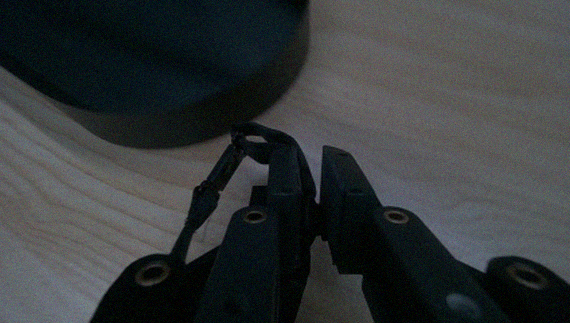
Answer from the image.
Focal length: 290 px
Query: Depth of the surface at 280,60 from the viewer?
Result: I'd say 13.2 centimeters.
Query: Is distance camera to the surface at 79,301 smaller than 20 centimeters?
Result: Yes
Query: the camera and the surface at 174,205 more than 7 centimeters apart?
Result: Yes
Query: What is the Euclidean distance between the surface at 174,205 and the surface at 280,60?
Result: roughly 8.0 centimeters
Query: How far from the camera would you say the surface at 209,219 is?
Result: Approximately 12.2 centimeters.
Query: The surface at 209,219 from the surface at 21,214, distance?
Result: It's about 9.0 centimeters.
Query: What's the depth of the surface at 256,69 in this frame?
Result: The camera is 12.3 centimeters from the surface at 256,69.
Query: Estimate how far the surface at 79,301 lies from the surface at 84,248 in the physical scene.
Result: Estimated: 2.1 centimeters.
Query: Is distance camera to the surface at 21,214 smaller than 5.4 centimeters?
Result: No
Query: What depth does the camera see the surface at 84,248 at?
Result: Approximately 12.4 centimeters.
